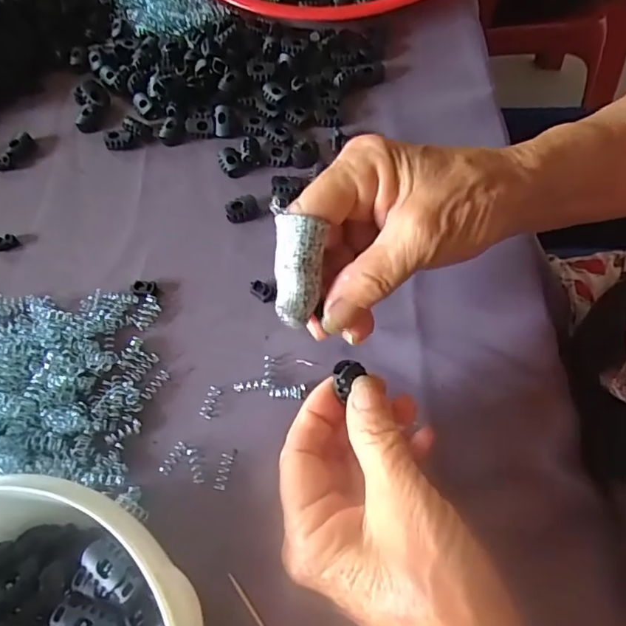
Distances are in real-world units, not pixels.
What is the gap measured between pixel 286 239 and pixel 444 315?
0.129 m

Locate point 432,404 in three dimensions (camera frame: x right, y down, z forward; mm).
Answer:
(65, 50, 278)

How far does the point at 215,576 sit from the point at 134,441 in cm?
8.2

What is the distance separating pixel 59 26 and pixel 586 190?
0.419 meters

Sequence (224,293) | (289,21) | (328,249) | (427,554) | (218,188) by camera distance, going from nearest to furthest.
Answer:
(427,554), (328,249), (224,293), (218,188), (289,21)

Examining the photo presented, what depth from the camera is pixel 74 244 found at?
34.4 cm

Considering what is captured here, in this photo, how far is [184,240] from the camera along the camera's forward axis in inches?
13.40

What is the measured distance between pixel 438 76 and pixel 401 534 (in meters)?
0.346

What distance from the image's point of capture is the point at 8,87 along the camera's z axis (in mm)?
400

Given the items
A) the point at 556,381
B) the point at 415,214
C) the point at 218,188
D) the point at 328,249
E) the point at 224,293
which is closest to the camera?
the point at 415,214

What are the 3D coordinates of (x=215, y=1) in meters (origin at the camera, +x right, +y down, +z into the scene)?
(-0.080, -0.259, 0.418)

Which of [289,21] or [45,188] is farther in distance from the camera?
[289,21]

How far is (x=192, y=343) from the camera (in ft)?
1.001

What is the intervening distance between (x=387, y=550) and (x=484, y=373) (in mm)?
134

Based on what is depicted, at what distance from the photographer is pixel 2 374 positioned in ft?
0.924

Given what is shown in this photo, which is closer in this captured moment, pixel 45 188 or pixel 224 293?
pixel 224 293

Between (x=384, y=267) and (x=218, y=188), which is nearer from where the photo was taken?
(x=384, y=267)

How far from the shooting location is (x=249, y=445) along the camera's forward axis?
0.909 feet

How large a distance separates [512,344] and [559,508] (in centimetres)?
8.9

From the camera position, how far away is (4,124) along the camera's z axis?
0.395 m

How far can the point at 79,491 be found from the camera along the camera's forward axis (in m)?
0.201

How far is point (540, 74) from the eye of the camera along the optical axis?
1057 mm

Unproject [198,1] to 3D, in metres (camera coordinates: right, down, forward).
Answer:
(-0.096, -0.261, 0.422)
